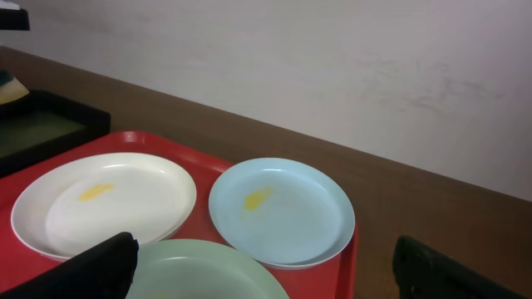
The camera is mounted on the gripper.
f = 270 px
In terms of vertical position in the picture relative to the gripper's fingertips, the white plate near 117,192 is further up.
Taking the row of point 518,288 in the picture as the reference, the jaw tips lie above it.
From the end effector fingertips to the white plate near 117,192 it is 12.5 inches.
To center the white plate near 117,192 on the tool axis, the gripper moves 7.5 inches left and 4.9 inches down.
